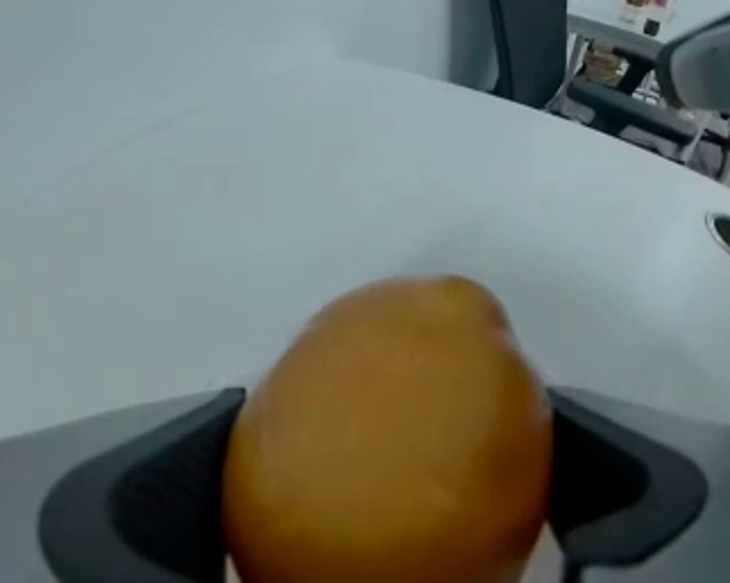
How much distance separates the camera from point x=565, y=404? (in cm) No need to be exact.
Around 9 cm
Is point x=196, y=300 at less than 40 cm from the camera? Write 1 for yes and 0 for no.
1
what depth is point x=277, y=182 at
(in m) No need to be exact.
Around 0.24 m
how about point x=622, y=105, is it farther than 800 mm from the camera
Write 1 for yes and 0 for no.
0
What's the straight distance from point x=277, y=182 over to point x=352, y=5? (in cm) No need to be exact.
Around 35 cm
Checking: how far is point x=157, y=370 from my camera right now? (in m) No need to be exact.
Around 0.16 m
